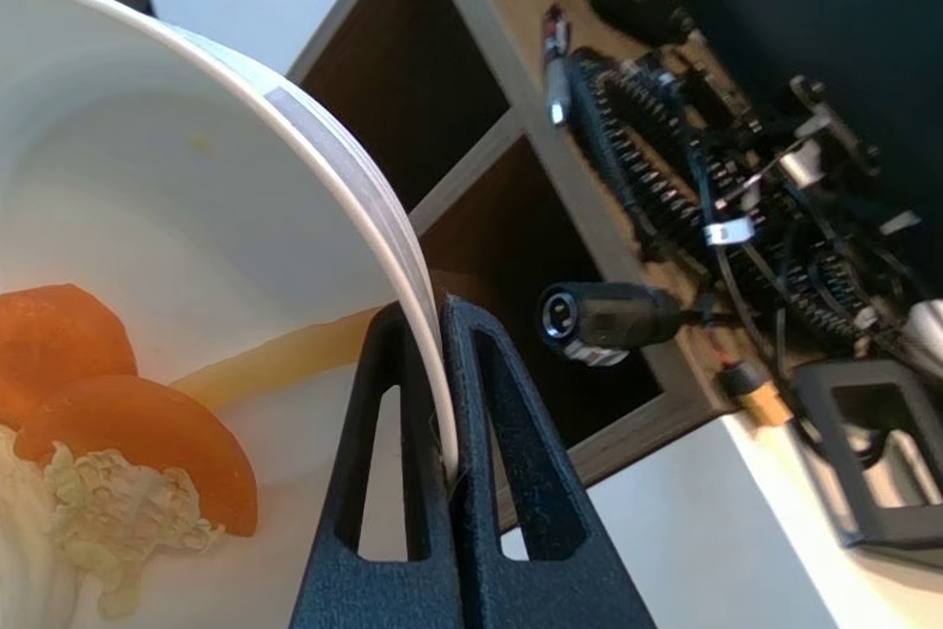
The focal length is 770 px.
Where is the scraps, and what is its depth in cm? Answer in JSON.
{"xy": [109, 431], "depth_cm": 14.6}
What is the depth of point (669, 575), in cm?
35.3
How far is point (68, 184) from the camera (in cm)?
13.7
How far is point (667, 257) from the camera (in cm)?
35.4
